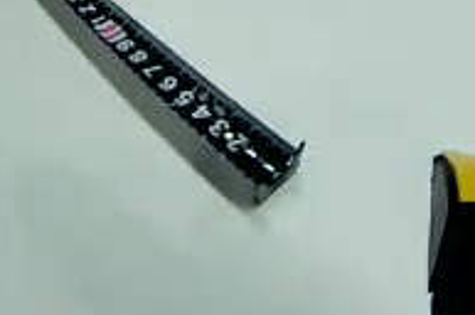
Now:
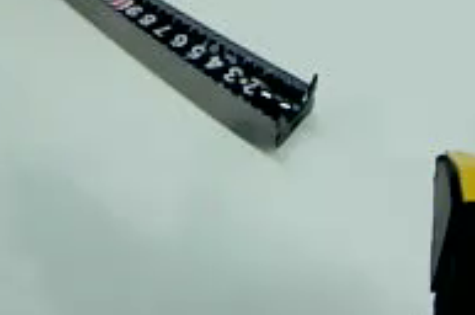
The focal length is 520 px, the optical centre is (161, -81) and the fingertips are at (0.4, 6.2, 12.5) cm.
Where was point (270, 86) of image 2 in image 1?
[256, 145]
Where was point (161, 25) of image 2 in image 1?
[151, 64]
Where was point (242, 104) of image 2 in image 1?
[224, 161]
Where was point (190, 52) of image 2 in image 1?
[178, 98]
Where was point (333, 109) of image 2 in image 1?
[319, 171]
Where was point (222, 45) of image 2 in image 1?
[212, 94]
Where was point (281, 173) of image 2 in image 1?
[257, 234]
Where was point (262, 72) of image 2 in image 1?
[249, 129]
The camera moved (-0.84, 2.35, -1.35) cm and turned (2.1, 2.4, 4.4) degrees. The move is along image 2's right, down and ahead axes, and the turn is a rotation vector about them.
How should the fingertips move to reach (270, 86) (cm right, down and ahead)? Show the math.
Match in image 1: (256, 145)
Lens distortion: too large to triangulate
Depth ≈ 19.3 cm
Right of the camera ≈ 4.3 cm
Down from the camera ≈ 6.6 cm
Offset = (right, down, depth) − fingertips = (4.3, 6.6, 19.3) − (0.4, 6.2, 12.5) = (3.9, 0.4, 6.8) cm
Between the fingers? no
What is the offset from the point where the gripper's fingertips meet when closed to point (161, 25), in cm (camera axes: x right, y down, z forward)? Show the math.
Match in image 1: (151, 64)
Lens distortion: small
Without the rotation = (151, 64) rotated by (-2.1, -2.4, -4.4) degrees = (141, 86)
Parallax in y = 86 − 25 = 61 px
Pixels from centre = 86 − (-81) = 167 px
Depth = (focal length × move down − pixels from centre × move ahead) / parallax = (520 × 2.35 − 167 × (-1.35)) / 61 = (1222 − (-225.45)) / 61 = 1447.45 / 61 = 23.7 cm
Right of the camera = (x − centre x) × depth / focal length = (161 − 161) × 23.7 / 520 = 0.0 cm
Down from the camera = (y − centre y) × depth / focal length = (25 − (-81)) × 23.7 / 520 = 4.8 cm
Offset = (right, down, depth) − fingertips = (0.0, 4.8, 23.7) − (0.4, 6.2, 12.5) = (-0.4, -1.4, 11.2) cm
Between the fingers? no
